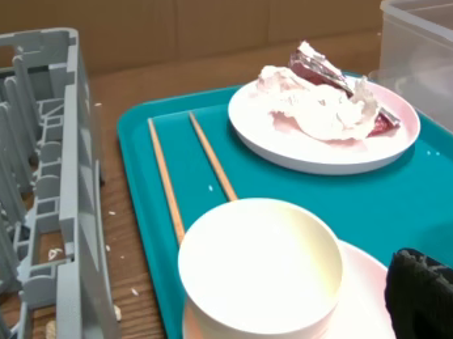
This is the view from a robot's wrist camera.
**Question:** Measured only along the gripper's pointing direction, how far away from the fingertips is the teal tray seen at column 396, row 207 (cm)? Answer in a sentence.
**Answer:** For the fingertips to be even with the teal tray seen at column 396, row 207, the arm must advance 20.1cm.

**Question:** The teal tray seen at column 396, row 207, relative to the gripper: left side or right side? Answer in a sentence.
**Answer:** To reach the teal tray seen at column 396, row 207, the hand has to go right.

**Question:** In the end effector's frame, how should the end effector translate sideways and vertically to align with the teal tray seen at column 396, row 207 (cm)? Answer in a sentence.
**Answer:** The sideways and vertical offset from the gripper's axis to the teal tray seen at column 396, row 207 is 16.9cm right and 14.3cm down.

